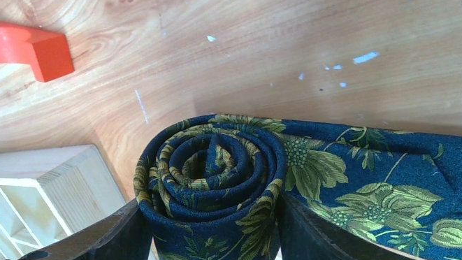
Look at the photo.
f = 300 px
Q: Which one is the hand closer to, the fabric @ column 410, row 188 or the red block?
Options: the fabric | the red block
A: the fabric
